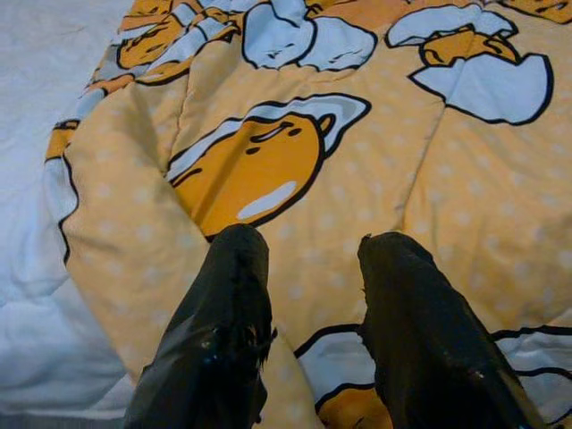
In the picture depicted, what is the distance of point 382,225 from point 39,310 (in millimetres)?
278

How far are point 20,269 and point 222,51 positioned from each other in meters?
0.30

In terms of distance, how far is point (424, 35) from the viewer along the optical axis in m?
0.43

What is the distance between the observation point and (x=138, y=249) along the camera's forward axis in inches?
9.35

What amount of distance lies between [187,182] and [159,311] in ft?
0.36

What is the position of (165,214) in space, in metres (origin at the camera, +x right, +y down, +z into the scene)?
(-0.084, 0.001, 0.251)

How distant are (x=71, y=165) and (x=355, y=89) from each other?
0.27 m

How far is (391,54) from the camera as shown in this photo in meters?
0.41

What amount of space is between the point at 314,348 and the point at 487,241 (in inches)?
5.62

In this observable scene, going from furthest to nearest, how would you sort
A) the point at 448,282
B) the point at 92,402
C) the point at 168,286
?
the point at 92,402
the point at 168,286
the point at 448,282

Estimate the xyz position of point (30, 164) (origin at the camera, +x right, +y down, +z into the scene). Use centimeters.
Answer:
(-26.4, -4.9, 37.1)

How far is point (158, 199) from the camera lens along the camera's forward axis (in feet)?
0.83

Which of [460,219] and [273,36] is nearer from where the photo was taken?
[460,219]

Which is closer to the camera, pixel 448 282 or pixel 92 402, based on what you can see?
pixel 448 282

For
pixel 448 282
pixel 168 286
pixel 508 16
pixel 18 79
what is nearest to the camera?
pixel 448 282

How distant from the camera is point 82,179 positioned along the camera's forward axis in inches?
10.59

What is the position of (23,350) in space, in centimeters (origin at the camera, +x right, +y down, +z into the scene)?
(-21.1, 11.0, 29.1)

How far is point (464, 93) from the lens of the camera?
0.34 metres

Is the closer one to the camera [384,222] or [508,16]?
[384,222]

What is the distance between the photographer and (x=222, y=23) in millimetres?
523

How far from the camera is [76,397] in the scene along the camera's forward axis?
0.31 m

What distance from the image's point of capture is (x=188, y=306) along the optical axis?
69mm

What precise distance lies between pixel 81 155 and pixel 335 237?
0.20m
